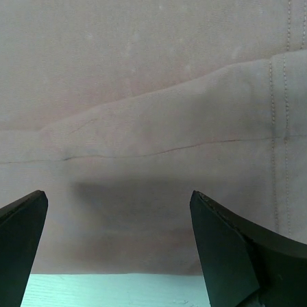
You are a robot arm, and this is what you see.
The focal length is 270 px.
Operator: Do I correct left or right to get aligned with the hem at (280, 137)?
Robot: right
